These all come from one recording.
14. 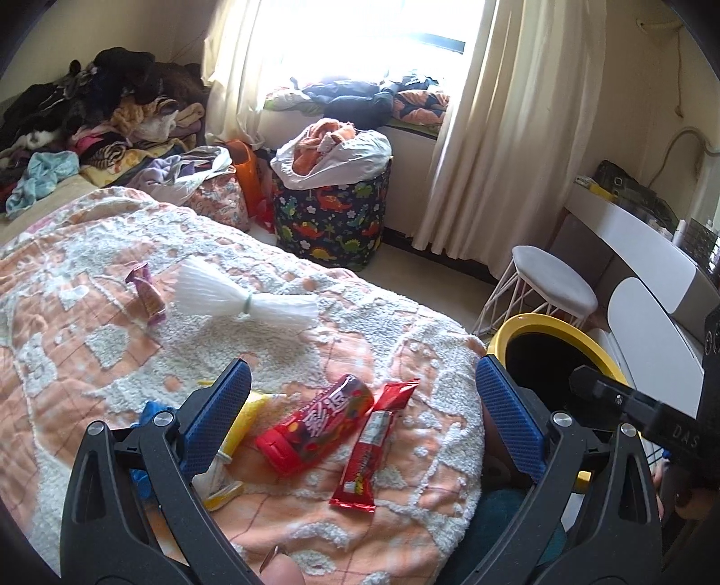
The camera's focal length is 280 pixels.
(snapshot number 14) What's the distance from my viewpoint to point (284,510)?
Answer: approx. 130 millimetres
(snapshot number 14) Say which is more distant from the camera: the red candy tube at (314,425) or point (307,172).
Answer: point (307,172)
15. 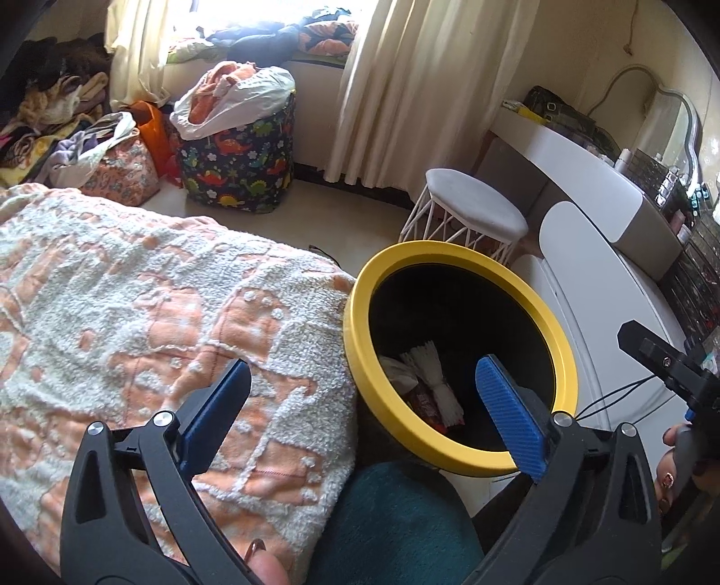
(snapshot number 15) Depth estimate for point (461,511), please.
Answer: approx. 146 millimetres
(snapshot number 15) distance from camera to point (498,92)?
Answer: approx. 861 millimetres
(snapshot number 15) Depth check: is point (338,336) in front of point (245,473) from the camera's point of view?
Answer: no
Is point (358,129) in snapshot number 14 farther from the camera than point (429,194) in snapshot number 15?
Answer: yes
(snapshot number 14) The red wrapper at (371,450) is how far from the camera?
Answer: approx. 163 millimetres
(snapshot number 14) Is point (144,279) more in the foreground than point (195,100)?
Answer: yes
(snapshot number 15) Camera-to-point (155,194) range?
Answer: approx. 1055 millimetres
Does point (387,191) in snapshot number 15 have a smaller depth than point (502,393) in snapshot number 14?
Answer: no
